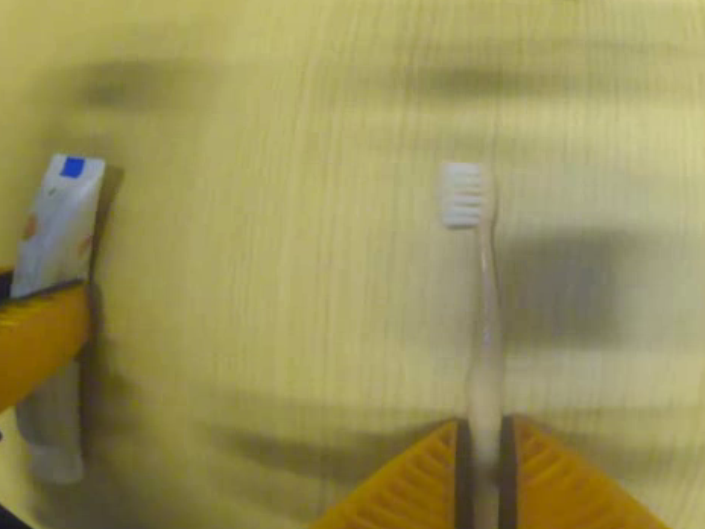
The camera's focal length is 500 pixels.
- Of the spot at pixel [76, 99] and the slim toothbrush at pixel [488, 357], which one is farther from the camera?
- The spot at pixel [76, 99].
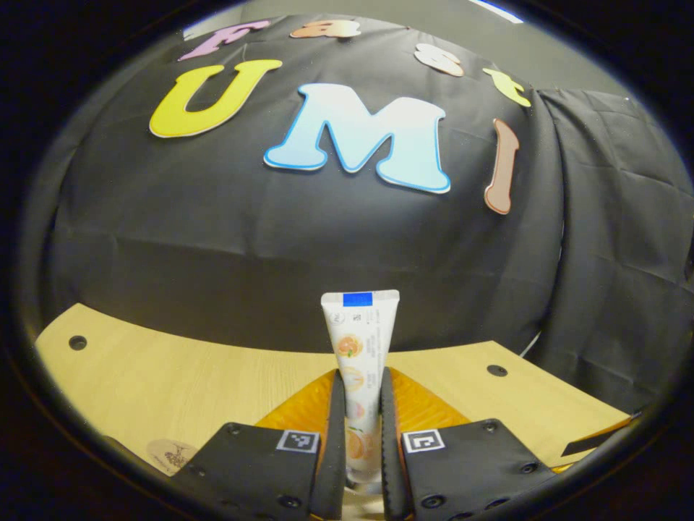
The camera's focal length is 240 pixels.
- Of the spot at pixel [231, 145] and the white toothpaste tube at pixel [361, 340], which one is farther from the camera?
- The spot at pixel [231, 145].
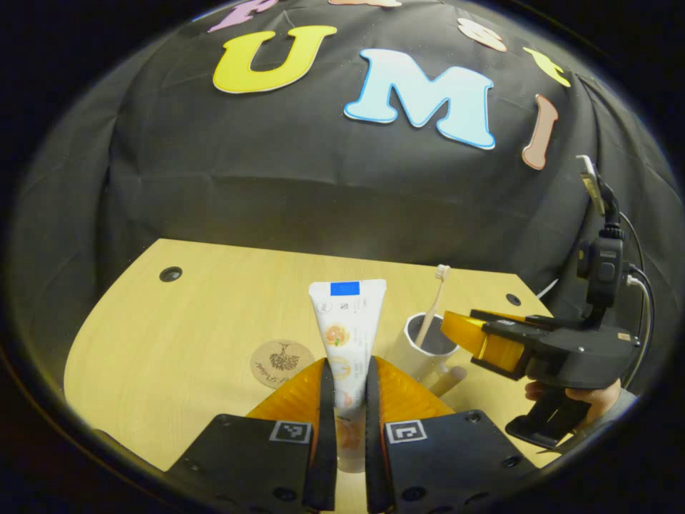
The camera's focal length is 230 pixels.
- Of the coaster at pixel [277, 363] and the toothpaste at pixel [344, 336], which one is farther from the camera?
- The coaster.
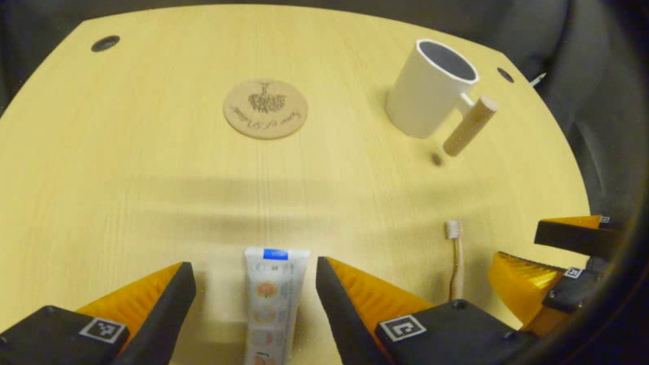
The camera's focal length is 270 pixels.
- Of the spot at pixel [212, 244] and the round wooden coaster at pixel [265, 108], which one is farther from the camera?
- The round wooden coaster at pixel [265, 108].
